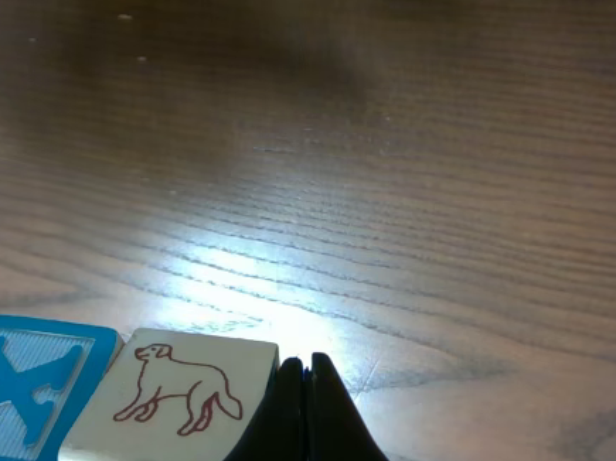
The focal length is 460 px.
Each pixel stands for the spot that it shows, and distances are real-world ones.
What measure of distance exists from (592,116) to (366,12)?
3.86 inches

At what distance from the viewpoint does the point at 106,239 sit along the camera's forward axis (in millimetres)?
214

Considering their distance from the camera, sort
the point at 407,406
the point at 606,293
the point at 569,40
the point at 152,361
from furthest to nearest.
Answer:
the point at 407,406 → the point at 606,293 → the point at 569,40 → the point at 152,361

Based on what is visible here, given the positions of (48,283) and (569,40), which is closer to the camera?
(569,40)

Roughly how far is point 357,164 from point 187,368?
129 mm

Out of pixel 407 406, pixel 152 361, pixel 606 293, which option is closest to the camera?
pixel 152 361

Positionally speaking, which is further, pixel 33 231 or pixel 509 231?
pixel 33 231

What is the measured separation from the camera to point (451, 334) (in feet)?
0.687

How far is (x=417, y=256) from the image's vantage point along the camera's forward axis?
202 mm

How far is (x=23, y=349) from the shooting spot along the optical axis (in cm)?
9.1

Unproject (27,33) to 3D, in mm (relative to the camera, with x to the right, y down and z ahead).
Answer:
(-122, -86, 194)

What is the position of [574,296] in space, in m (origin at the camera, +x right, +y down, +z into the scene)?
(0.114, 0.028, 0.200)

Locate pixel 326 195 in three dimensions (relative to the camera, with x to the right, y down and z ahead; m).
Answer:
(0.008, -0.015, 0.199)

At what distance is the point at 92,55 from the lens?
19.4cm

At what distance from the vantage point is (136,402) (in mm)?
81

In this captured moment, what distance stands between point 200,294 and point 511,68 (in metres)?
0.165

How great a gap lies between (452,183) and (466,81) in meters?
0.041

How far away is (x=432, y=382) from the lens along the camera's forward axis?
0.710 feet

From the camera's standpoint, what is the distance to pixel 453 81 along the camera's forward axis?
7.22 inches

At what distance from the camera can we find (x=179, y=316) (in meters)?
0.220

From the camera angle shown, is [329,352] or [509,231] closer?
[509,231]

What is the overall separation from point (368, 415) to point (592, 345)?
0.105 meters

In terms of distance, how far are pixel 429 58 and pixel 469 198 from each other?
0.059 meters
